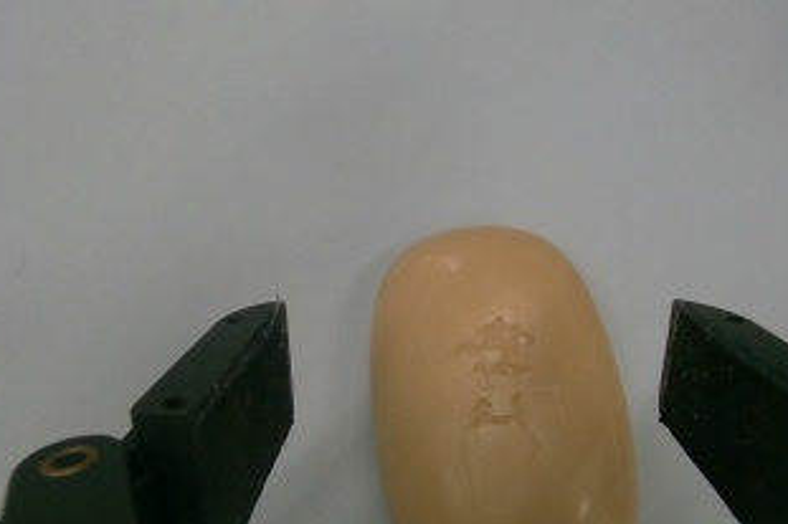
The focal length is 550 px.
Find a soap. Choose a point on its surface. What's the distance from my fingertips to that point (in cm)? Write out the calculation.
Where the fingertips would meet: at (467, 340), depth ≈ 11.4 cm
Soap: at (508, 467), depth ≈ 11.3 cm
Ahead = object depth − fingertip depth = 11.3 − 11.4 = -0.1 cm
Right of the fingertips ≈ 0.8 cm
Down from the fingertips ≈ 2.6 cm
Total distance = √(ahead² + right² + down²) = √((-0.1)² + 0.8² + 2.6²) = 2.7 cm
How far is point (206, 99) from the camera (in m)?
0.184
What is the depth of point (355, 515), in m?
0.131
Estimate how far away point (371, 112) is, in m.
0.181
